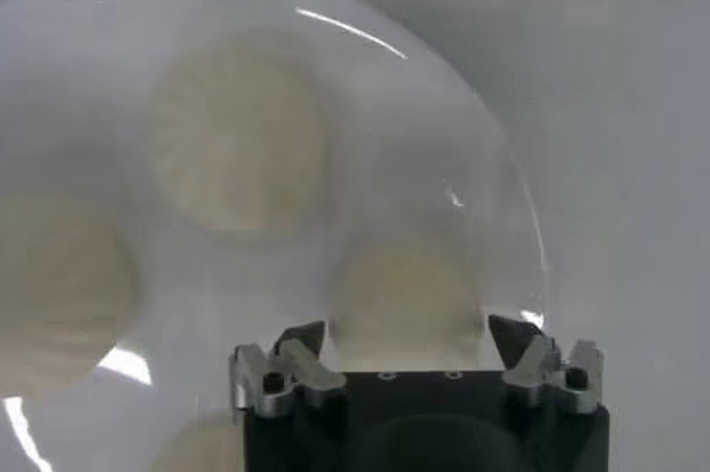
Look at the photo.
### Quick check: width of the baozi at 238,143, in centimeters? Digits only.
8.0

